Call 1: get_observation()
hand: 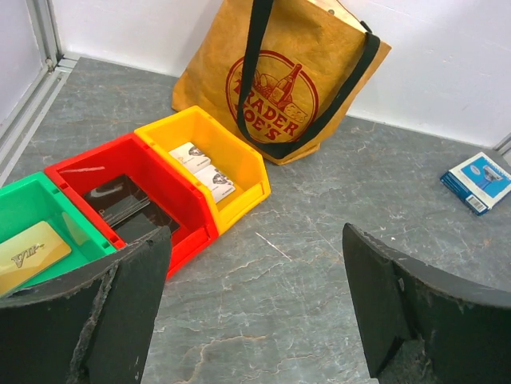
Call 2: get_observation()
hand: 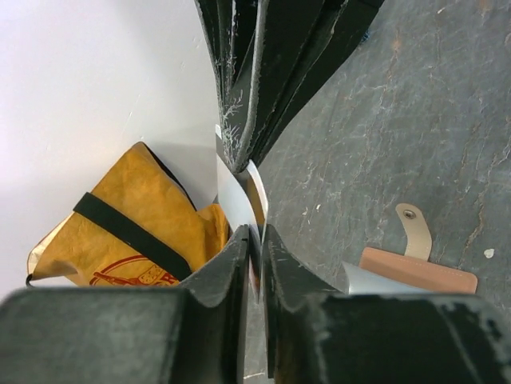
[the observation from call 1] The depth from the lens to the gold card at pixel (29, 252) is 35.4 cm.
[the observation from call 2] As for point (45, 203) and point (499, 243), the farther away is point (45, 203).
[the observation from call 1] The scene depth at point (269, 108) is 49.9 cm.
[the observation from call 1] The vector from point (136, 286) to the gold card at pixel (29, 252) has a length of 33.4 cm.
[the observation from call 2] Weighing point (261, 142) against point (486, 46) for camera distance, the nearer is point (261, 142).
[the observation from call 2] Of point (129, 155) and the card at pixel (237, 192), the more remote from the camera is point (129, 155).
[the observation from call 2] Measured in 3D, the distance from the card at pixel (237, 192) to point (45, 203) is 64.2 cm.
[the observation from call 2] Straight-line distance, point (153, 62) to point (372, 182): 51.4 cm.
